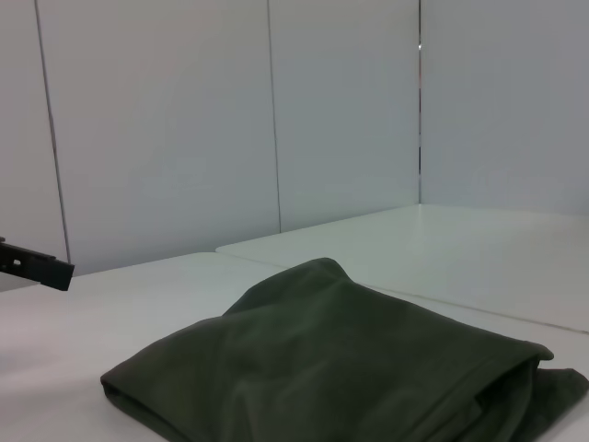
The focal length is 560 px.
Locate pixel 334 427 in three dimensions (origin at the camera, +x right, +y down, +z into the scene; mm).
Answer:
(21, 127, 347)

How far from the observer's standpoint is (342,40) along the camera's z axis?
1142 mm

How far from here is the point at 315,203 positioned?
1158mm

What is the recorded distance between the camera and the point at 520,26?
109.6 cm

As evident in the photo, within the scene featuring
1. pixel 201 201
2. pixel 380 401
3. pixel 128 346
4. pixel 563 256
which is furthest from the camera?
pixel 201 201

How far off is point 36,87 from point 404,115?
780 millimetres

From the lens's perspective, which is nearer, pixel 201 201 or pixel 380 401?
pixel 380 401

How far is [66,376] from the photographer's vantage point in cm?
46.5

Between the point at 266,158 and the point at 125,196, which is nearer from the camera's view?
the point at 125,196

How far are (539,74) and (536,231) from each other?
1.091 ft

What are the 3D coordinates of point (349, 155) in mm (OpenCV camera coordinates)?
(105, -144, 1199)

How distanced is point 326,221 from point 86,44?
57.5 cm

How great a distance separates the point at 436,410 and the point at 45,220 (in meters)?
0.672

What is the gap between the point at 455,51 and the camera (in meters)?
1.207

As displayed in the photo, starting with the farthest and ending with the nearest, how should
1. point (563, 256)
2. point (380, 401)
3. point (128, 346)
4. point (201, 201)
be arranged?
point (201, 201) → point (563, 256) → point (128, 346) → point (380, 401)

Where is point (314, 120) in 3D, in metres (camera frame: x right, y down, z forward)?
(0.028, -0.206, 1.127)

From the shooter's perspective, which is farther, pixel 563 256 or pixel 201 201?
pixel 201 201

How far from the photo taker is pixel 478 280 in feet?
2.233

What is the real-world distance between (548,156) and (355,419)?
36.09 inches

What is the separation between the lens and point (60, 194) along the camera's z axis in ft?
2.742

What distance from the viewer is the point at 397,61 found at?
1.241 m

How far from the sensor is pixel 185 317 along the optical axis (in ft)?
1.969

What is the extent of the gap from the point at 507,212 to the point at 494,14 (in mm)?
403
